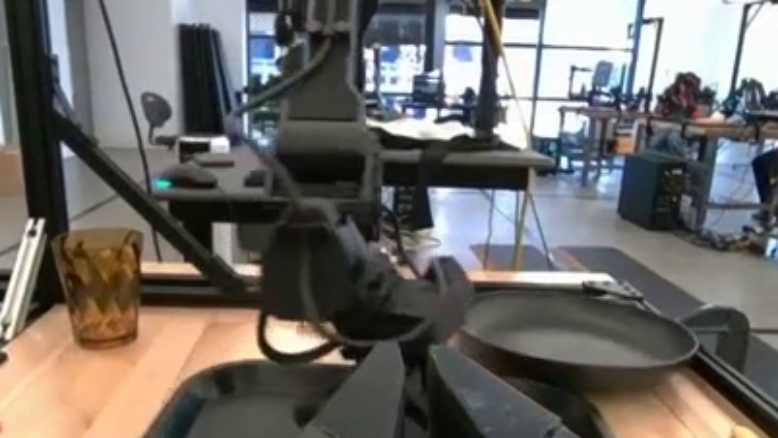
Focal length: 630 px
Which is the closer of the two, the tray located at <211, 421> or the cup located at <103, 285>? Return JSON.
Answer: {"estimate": "tray"}
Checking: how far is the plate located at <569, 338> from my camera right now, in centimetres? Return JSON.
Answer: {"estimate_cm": 72.5}
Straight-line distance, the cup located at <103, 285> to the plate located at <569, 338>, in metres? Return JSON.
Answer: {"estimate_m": 0.518}
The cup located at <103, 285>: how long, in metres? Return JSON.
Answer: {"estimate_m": 0.129}
